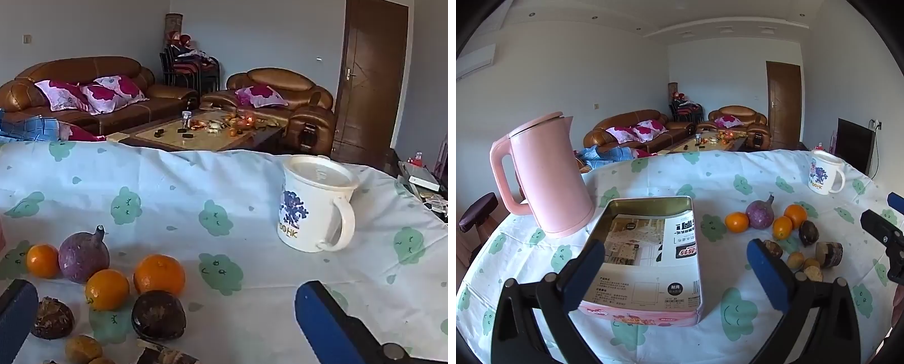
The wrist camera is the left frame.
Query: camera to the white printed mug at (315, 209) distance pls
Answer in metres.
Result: roughly 0.347 m
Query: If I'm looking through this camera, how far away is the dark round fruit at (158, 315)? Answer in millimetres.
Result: roughly 223 mm
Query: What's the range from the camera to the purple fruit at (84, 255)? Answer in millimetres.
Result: roughly 253 mm
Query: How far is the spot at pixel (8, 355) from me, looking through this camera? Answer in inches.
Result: roughly 2.6 in
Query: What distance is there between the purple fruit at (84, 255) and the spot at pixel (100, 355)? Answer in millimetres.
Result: roughly 96 mm
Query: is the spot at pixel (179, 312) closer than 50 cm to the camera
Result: yes
